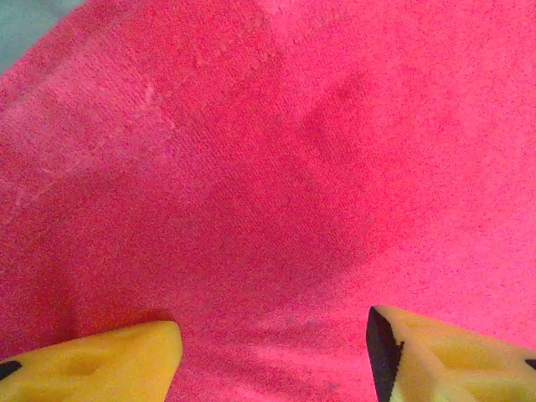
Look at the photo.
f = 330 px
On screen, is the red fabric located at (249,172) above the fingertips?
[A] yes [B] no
A
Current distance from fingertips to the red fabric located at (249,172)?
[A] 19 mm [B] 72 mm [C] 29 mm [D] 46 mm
D
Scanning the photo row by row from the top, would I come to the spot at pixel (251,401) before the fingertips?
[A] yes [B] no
B
